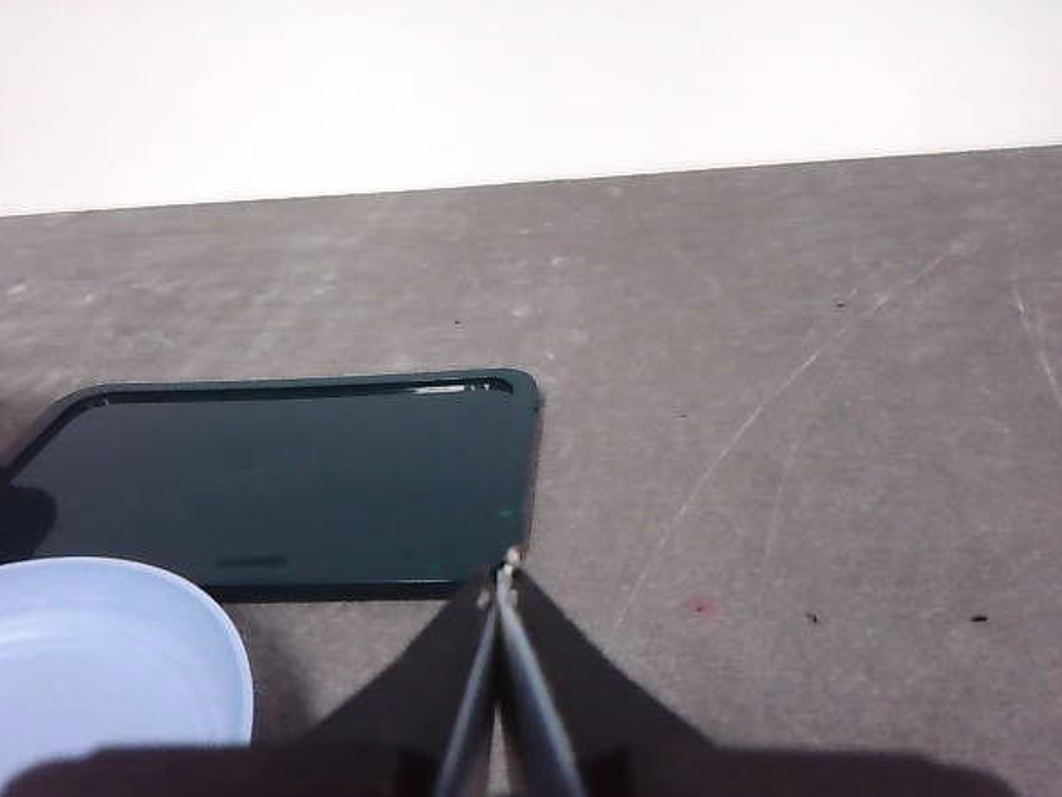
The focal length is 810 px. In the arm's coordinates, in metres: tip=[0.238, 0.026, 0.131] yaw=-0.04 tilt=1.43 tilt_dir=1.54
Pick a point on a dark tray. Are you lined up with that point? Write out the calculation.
Dark tray: at (266, 479)
Spot straight below the gripper: below the picture
Offset right in the picture ≈ -0.113 m
Offset up in the picture ≈ 0.216 m
Picture right, in the arm's axes = (cos(yaw), sin(yaw)) = (cos(-0.04), sin(-0.04)) = (0.999, -0.040)
Picture up, in the arm's axes = (-sin(yaw), cos(yaw)) = (0.040, 0.999)
Move = offset right × picture right + offset up × picture up = -0.113 × (0.999, -0.040) + 0.216 × (0.040, 0.999) = (-0.104, 0.220) m
New position = tip + move = (0.238, 0.026) + (-0.104, 0.220) = (0.134, 0.246) m
Distance to move = √((-0.104)² + 0.220²) = 0.243 m
Lined up (within 0.02 m)? 0.243 ≥ 0.02, so no
